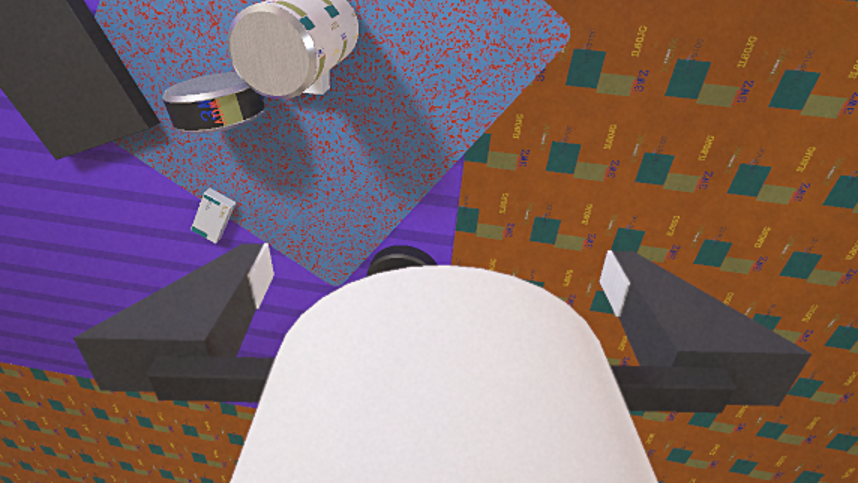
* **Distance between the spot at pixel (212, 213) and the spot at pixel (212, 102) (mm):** 191 millimeters
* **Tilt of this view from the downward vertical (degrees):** 36 degrees
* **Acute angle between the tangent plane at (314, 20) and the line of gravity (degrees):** 0 degrees
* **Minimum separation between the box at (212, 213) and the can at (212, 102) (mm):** 105 millimeters
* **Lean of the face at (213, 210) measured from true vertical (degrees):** 90 degrees
